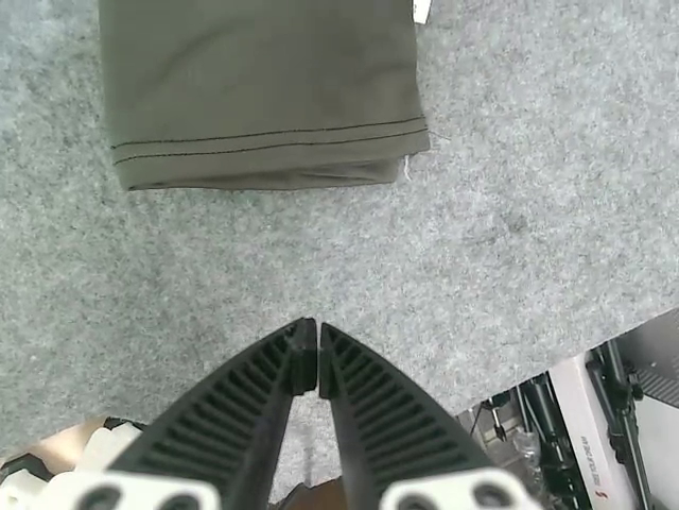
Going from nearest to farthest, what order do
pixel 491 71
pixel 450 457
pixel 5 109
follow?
pixel 450 457, pixel 5 109, pixel 491 71

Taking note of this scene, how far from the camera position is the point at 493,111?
0.291 metres

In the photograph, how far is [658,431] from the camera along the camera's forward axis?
99.4cm

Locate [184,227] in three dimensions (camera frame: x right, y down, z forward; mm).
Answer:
(-89, -15, 256)

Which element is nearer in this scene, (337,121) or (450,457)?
(450,457)

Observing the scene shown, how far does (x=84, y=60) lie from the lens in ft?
0.769

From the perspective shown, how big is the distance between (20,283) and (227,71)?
14.8cm

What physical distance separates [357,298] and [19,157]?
0.188 metres

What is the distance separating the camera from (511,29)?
0.941 ft

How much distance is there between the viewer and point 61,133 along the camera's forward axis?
236 mm

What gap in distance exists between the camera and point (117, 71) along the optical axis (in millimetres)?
215

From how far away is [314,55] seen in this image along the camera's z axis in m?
0.243

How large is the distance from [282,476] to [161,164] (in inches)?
7.57

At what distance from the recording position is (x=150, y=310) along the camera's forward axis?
25.7 centimetres

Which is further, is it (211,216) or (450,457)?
(211,216)

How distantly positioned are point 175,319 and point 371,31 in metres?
0.185

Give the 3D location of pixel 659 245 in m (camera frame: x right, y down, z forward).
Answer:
(0.215, -0.007, 0.334)

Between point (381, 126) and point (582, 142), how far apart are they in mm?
144

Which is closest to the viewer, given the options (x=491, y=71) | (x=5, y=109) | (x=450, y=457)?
(x=450, y=457)

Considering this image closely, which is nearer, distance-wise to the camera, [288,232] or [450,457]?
[450,457]

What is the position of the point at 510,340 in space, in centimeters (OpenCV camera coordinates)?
(10.6, 5.6, 31.5)

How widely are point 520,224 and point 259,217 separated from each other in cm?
16.4

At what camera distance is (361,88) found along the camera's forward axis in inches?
9.89
